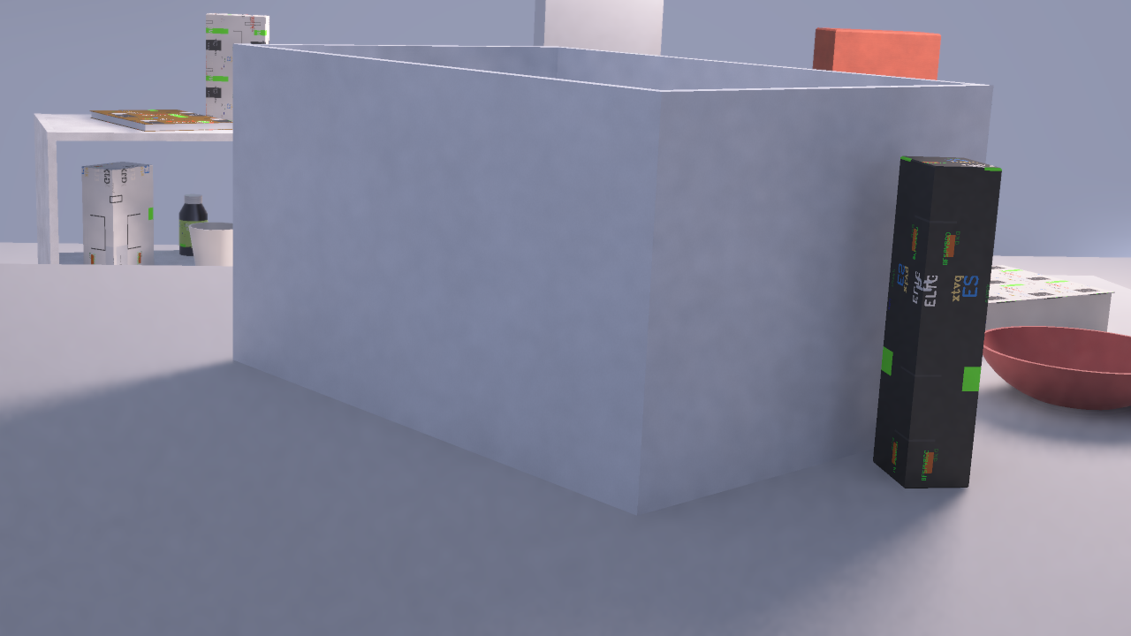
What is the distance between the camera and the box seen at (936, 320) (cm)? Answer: 85.4 cm.
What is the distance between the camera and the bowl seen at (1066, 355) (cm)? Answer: 114.7 cm.
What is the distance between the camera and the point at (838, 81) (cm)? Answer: 103.9 cm.
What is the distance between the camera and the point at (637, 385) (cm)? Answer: 79.8 cm.
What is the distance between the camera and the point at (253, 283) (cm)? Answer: 106.1 cm.
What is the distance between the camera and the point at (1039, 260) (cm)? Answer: 596.7 cm.
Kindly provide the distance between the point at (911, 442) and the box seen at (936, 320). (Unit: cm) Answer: 7.1 cm.
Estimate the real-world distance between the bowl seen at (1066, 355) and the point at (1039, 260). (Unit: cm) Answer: 504.2 cm.
